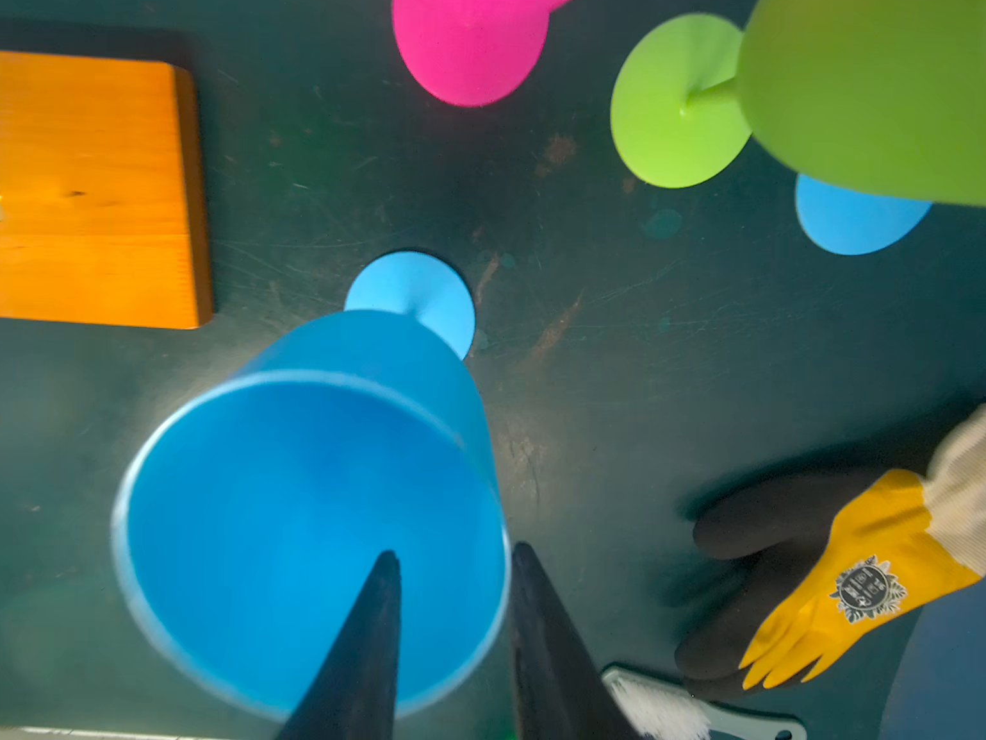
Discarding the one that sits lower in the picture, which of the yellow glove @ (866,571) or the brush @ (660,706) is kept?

the yellow glove

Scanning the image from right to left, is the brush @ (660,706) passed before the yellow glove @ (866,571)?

no

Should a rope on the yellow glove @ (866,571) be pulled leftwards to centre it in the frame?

yes

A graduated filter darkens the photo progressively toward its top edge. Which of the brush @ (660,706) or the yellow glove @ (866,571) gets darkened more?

the yellow glove

